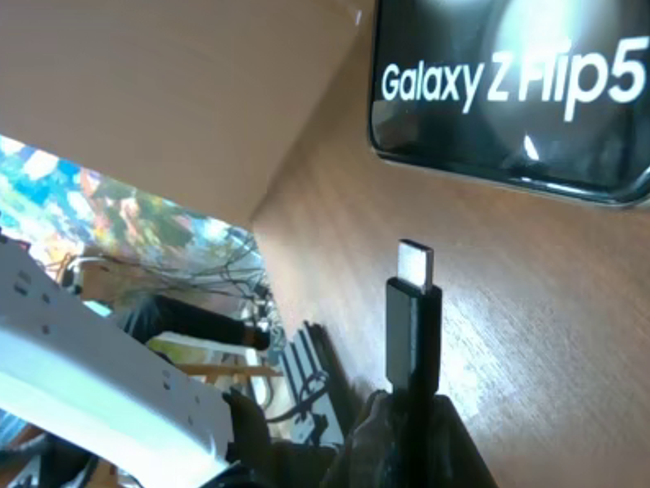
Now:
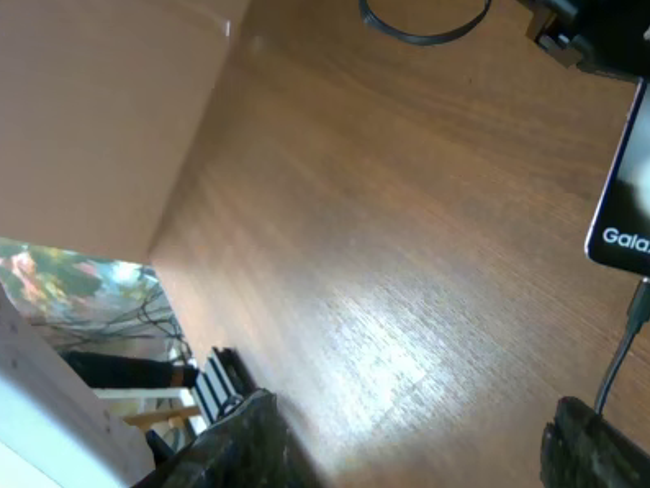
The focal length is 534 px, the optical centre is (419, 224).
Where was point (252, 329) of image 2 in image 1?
[344, 311]
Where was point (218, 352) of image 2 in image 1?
[308, 326]
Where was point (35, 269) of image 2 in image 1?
[138, 214]
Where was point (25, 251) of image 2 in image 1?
[133, 196]
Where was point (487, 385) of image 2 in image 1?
[583, 413]
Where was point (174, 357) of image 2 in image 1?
[245, 317]
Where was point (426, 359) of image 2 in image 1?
[521, 374]
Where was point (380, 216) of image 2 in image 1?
[491, 225]
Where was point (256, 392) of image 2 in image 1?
[339, 370]
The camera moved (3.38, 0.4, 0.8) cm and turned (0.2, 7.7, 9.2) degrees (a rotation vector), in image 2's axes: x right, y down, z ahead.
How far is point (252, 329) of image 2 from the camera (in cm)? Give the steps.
Match in image 1: (344, 311)
Lens distortion: small
Corrected for the turn = (344, 311) rotated by (-0.2, -7.7, -9.2) degrees = (285, 332)
Parallax in x = 285 − 252 = 33 px
Pixels from centre = 285 − 419 = -134 px
Depth = (focal length × move right − pixels from centre × move ahead) ÷ parallax = (534 × 3.38 − (-134) × 0.8) ÷ 33 = (1804.92 − (-107.2)) ÷ 33 = 1912.12 ÷ 33 = 57.9 cm
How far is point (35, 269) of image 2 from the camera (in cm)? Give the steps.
Match in image 1: (138, 214)
Lens distortion: small
Corrected for the turn = (138, 214) rotated by (-0.2, -7.7, -9.2) degrees = (41, 270)
Parallax in x = 41 − 35 = 6 px, too small to triangulate
Estimated depth ≈ 205.8 cm
